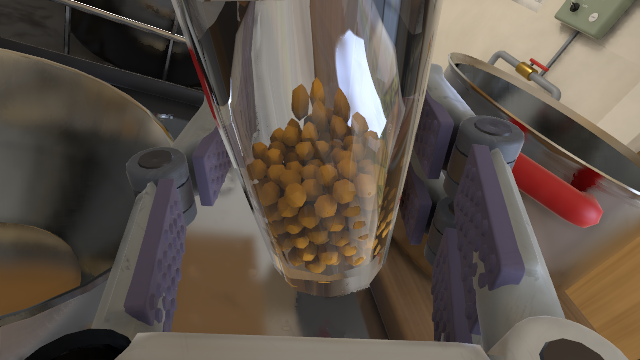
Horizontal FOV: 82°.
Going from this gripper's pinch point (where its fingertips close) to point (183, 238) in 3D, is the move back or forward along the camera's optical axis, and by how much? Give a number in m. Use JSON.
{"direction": "back", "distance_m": 0.034}

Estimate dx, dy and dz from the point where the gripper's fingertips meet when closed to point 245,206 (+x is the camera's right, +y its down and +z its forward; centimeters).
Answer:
(-5.7, 3.6, 15.4)

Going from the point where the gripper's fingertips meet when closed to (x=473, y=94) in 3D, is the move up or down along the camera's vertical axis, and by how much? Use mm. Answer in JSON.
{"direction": "up", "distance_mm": 40}

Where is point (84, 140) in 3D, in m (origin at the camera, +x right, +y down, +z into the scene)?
(-0.126, -0.021, 0.196)

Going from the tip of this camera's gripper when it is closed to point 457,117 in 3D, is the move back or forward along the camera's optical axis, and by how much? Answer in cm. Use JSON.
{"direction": "back", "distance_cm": 3.2}

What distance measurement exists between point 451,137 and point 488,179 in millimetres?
31

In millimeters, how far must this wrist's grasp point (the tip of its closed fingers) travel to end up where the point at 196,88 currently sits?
291

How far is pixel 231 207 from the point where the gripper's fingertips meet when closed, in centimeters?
16.5

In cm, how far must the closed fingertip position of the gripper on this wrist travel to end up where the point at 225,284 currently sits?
13.7

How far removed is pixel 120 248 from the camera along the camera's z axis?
0.254 ft

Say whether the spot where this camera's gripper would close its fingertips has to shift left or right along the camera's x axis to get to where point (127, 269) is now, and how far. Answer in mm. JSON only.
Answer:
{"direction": "left", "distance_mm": 35}

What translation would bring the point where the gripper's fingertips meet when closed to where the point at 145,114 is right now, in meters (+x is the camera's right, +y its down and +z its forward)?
(-0.085, -0.016, 0.049)

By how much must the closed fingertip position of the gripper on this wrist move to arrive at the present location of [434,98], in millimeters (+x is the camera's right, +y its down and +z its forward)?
(33, -7, -26)

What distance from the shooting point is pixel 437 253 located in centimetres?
10.4

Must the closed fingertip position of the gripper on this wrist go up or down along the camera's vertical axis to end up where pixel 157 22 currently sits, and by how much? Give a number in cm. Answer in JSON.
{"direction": "up", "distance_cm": 12.2}

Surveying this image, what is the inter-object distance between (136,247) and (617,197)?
9.67 inches

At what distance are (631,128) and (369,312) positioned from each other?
1308 mm

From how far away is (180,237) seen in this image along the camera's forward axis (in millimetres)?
89

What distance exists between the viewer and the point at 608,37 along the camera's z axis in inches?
53.40

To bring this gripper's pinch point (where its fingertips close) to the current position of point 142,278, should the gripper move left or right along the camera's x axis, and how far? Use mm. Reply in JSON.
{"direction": "left", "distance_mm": 31}
